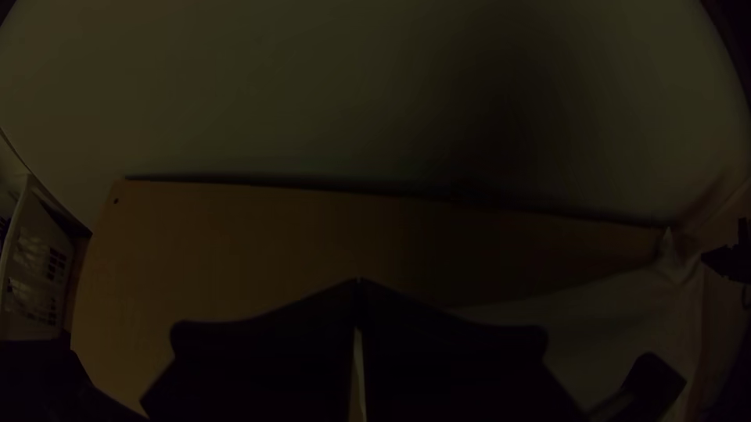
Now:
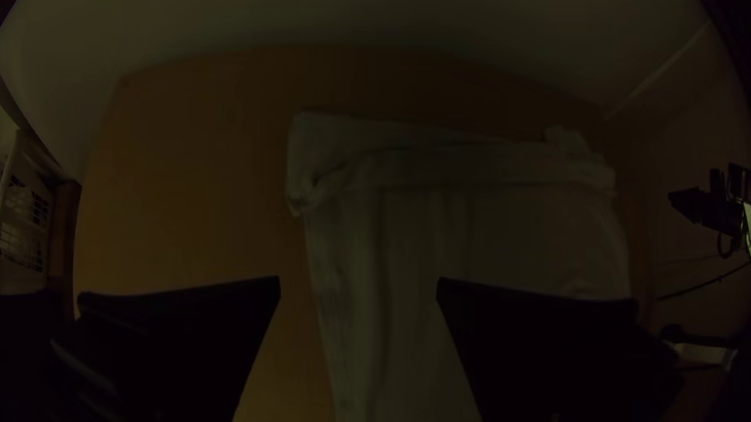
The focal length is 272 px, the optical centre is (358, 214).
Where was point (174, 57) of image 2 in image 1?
[185, 171]
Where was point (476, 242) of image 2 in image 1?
out of view
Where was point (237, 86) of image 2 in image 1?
[281, 296]
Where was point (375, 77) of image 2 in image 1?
[527, 294]
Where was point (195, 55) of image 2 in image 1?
[217, 176]
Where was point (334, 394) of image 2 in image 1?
out of view
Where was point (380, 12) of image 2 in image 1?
[549, 151]
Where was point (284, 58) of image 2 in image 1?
[376, 233]
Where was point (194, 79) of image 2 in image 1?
[206, 245]
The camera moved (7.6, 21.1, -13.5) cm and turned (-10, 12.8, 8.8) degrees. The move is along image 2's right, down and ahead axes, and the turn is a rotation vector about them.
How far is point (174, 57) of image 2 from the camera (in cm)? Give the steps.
Match in image 1: (185, 171)
Lens distortion: too large to triangulate
Estimated depth ≈ 31.1 cm
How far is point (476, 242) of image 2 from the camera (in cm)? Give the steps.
Match in image 1: out of view, so can't triangulate
Estimated depth ≈ 29.2 cm
